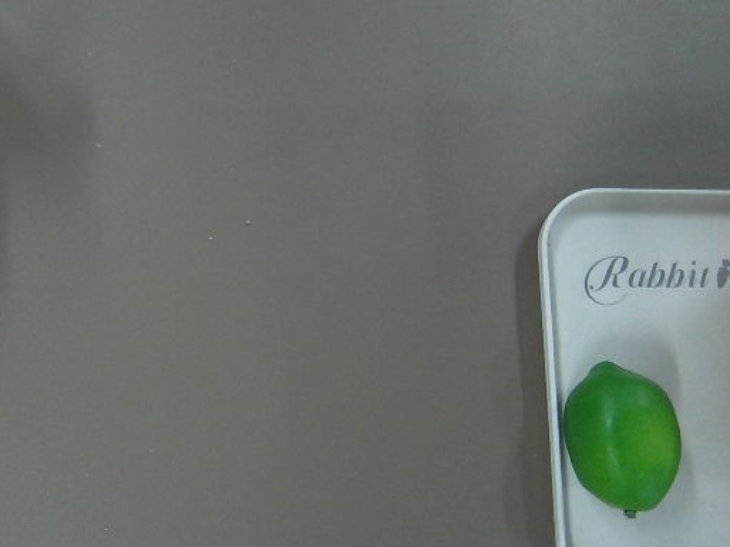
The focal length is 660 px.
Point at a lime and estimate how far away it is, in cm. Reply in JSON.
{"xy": [621, 426], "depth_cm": 31.0}
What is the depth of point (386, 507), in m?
0.34
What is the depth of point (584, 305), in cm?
36.4
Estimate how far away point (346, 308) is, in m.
0.36
